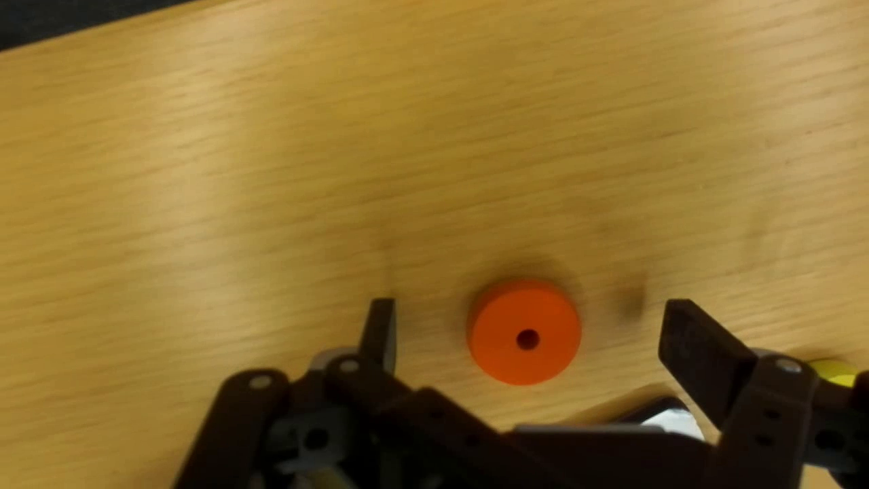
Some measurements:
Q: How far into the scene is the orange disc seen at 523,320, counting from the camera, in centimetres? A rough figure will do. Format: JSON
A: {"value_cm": 16}
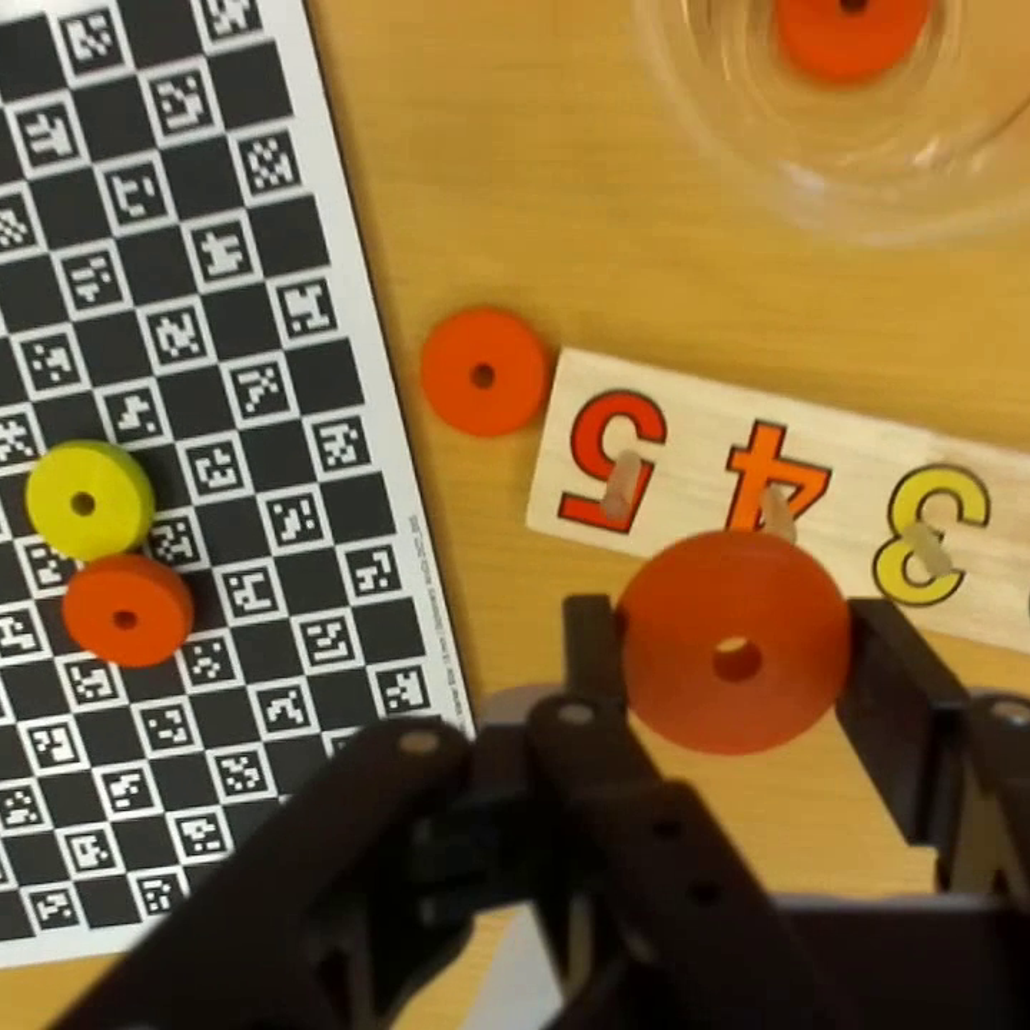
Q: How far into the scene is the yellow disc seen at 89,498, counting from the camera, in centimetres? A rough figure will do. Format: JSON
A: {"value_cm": 32}
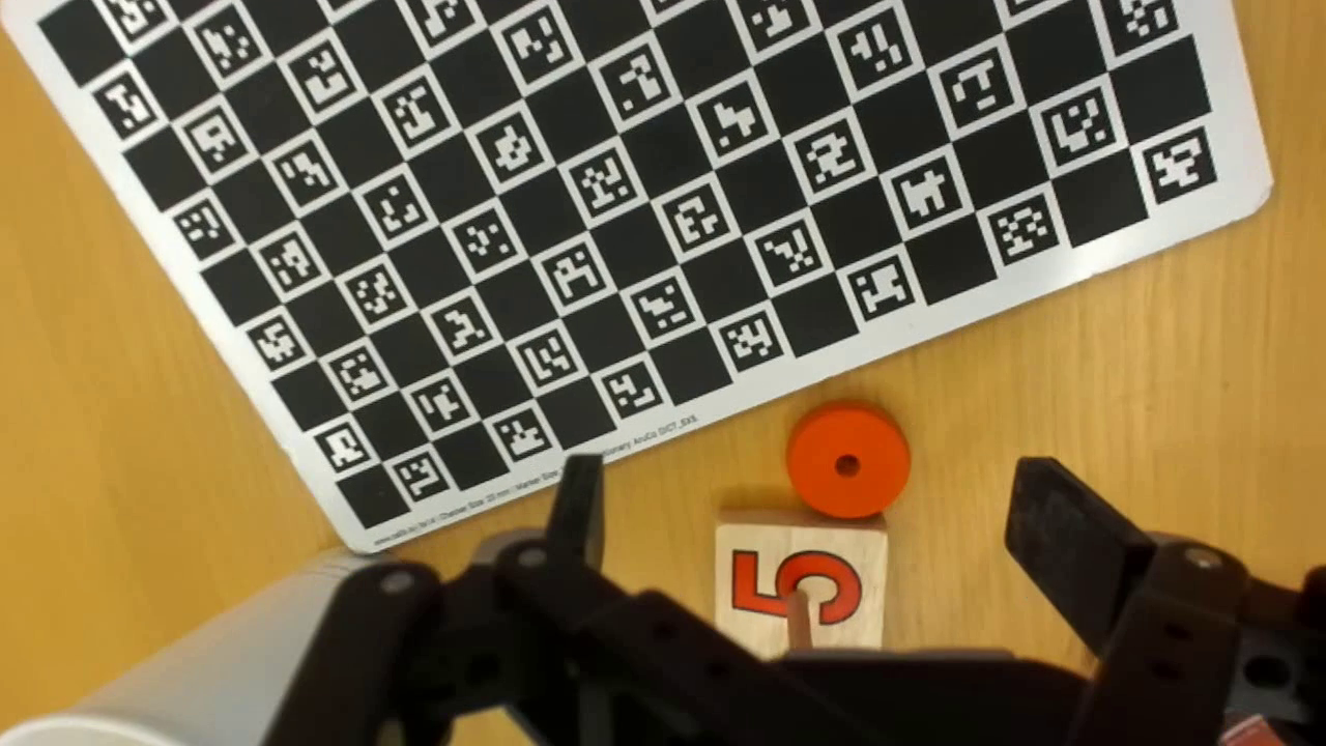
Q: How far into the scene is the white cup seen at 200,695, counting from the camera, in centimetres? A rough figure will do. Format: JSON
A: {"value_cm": 19}
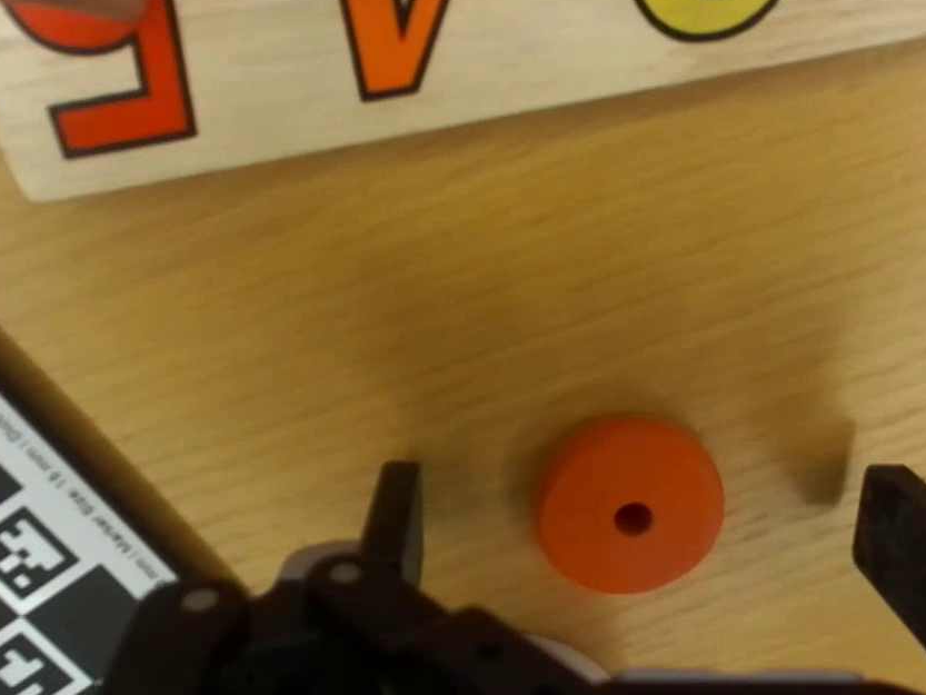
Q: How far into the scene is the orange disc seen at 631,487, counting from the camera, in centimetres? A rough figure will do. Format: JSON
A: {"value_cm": 16}
